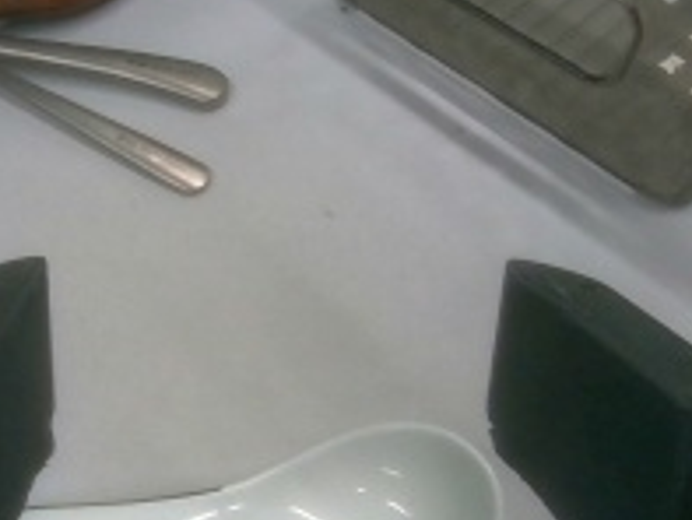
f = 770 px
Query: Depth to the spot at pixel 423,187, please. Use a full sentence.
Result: The spot at pixel 423,187 sits 10.2 in from the camera.
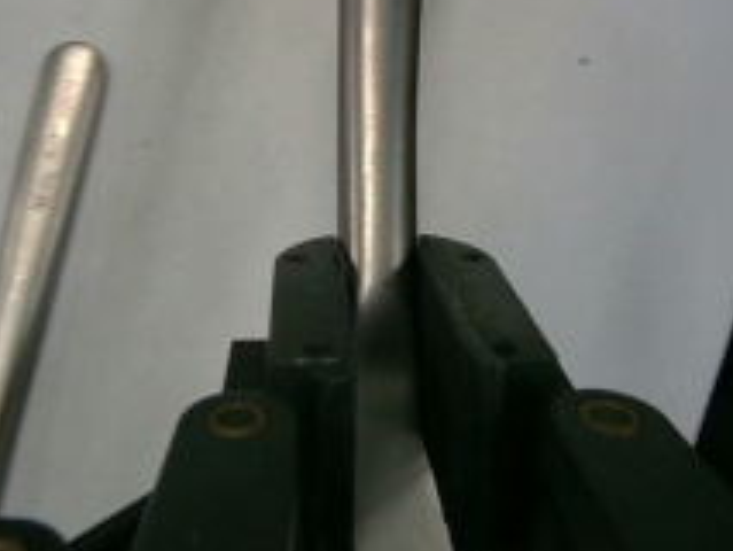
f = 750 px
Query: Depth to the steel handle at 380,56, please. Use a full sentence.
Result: The steel handle at 380,56 sits 3.7 in from the camera.
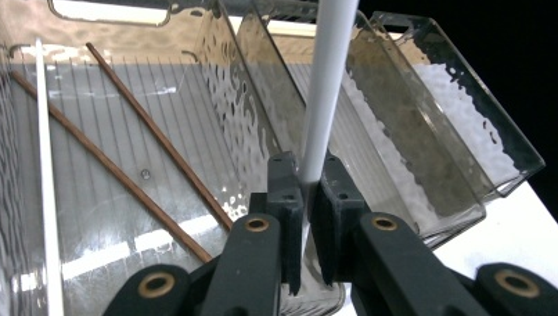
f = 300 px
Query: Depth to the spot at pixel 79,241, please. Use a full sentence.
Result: The spot at pixel 79,241 sits 7.5 in from the camera.
